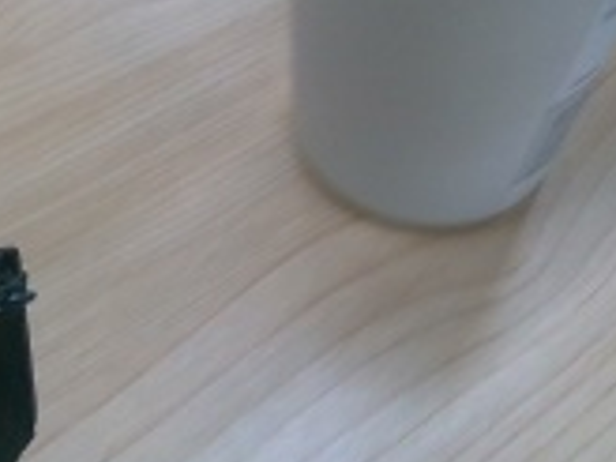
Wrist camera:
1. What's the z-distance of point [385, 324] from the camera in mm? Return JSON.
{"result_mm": 191}
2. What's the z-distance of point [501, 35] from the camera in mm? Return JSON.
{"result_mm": 142}
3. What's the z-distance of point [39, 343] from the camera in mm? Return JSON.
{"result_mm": 186}
